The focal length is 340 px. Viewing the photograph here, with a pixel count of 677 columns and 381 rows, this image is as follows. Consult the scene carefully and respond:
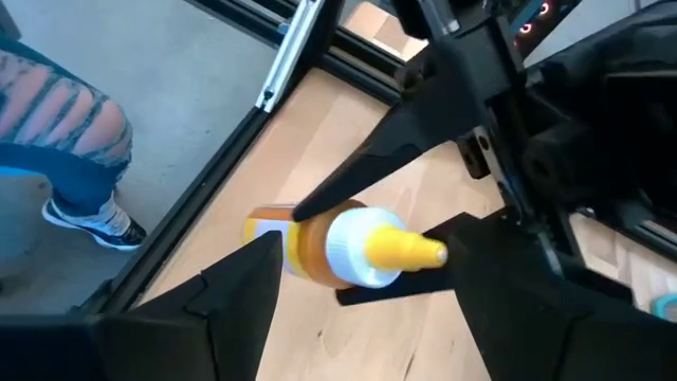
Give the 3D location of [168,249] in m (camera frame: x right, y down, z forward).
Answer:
(-0.149, 0.053, 0.303)

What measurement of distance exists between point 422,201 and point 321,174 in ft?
0.406

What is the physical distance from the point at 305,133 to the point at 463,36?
0.304m

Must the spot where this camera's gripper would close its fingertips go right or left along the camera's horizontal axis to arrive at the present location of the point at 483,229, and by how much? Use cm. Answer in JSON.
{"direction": "right", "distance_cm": 4.9}

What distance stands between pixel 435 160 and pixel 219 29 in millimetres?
1429

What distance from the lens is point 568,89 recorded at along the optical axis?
4.32 inches

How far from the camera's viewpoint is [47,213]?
980mm

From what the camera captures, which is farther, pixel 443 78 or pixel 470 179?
pixel 470 179

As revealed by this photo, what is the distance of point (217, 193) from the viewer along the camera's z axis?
343mm

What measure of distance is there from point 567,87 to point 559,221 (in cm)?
4.9

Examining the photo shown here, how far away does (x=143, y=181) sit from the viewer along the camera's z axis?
1.135 meters

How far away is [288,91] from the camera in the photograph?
0.427m

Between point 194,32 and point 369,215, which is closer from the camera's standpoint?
point 369,215

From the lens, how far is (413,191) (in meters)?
0.407

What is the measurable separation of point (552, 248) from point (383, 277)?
70 mm

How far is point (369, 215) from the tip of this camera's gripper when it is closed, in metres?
0.016

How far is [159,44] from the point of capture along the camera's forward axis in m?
1.392

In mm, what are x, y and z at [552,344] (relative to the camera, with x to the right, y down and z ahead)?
(40, 28, 63)

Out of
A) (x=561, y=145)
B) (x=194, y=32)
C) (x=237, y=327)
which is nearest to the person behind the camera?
(x=237, y=327)

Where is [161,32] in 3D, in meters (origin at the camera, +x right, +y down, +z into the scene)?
(-0.733, -0.656, 1.427)

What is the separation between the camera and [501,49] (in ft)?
0.370

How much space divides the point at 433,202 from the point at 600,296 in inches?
13.67

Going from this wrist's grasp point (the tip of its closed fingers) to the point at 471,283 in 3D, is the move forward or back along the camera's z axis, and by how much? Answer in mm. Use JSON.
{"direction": "back", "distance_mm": 19}

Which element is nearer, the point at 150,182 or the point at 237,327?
the point at 237,327

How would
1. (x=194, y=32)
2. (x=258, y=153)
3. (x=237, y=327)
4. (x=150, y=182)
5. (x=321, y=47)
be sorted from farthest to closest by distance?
(x=194, y=32), (x=150, y=182), (x=321, y=47), (x=258, y=153), (x=237, y=327)

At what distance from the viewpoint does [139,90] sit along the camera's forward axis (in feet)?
4.191

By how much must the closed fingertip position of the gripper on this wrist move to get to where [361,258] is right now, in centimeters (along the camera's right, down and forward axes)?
(-0.2, 0.5, 0.9)
